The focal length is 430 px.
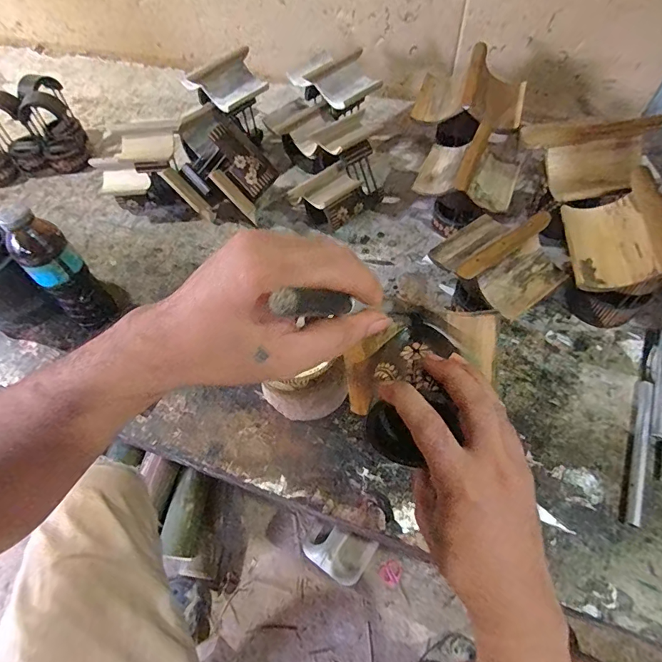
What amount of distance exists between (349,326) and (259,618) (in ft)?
2.780

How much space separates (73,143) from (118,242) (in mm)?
249

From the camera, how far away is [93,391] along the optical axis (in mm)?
228

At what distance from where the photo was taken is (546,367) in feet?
1.681

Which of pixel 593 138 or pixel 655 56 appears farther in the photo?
pixel 655 56

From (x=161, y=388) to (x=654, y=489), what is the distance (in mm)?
477

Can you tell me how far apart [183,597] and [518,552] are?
2.596 ft

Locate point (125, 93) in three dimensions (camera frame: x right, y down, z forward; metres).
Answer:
(-0.426, -0.492, 0.886)

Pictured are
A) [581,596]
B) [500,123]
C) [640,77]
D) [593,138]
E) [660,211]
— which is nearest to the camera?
[581,596]

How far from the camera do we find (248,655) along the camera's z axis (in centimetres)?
81.4

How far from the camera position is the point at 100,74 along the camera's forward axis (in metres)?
0.942

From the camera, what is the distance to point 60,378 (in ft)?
0.781

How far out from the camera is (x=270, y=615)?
845 millimetres

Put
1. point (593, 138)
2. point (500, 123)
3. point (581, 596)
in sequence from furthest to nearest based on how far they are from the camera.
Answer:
point (500, 123) → point (593, 138) → point (581, 596)

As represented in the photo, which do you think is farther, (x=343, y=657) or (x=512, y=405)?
(x=343, y=657)

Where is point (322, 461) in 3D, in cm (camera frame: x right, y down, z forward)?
(-1.0, 14.3, 46.8)

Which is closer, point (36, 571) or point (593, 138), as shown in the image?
point (36, 571)

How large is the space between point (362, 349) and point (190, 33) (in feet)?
2.761

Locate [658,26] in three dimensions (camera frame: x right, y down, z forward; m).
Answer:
(0.465, -0.432, 0.609)

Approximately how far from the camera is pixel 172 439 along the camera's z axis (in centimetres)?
48.8

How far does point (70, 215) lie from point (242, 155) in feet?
1.064

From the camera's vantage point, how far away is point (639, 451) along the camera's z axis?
1.451ft

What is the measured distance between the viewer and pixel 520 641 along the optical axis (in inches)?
9.47
